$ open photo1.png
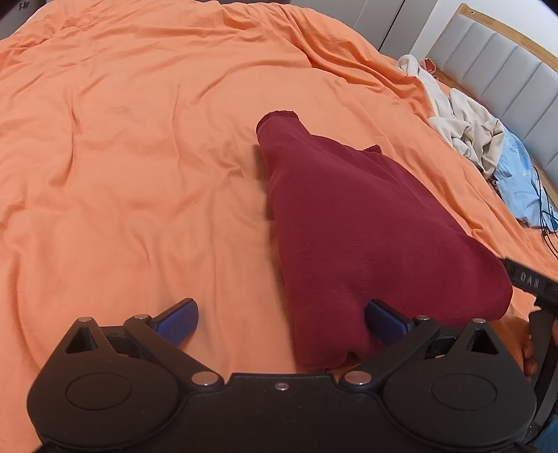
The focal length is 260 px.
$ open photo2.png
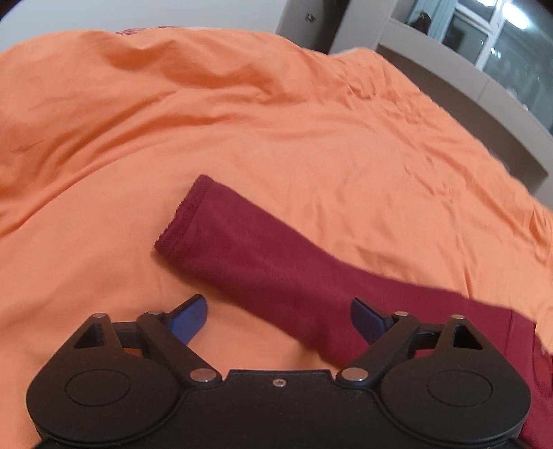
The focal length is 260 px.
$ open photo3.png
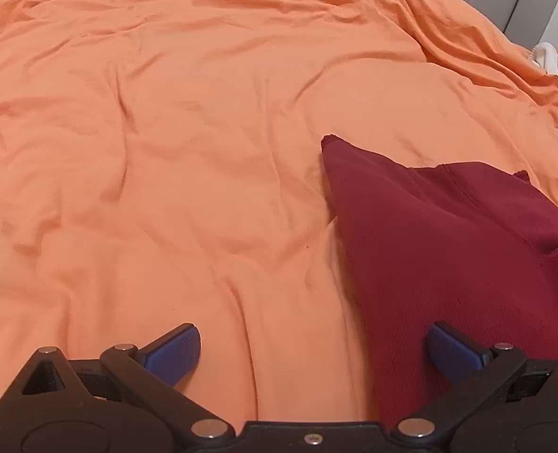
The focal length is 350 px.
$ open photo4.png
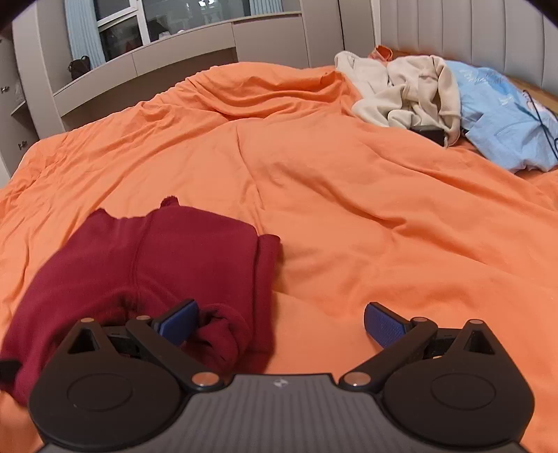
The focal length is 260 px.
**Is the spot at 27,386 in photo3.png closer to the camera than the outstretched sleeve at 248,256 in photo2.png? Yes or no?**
Yes.

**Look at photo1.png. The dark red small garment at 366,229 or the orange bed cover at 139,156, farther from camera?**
orange bed cover

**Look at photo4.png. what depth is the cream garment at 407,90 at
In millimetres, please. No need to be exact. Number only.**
449

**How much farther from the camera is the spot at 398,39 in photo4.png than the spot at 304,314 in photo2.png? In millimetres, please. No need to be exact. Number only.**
711

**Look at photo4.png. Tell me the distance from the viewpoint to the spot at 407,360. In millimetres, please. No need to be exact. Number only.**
65

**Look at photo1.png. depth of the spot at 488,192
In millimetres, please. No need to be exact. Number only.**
461

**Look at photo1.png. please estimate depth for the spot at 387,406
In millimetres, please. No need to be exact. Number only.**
48

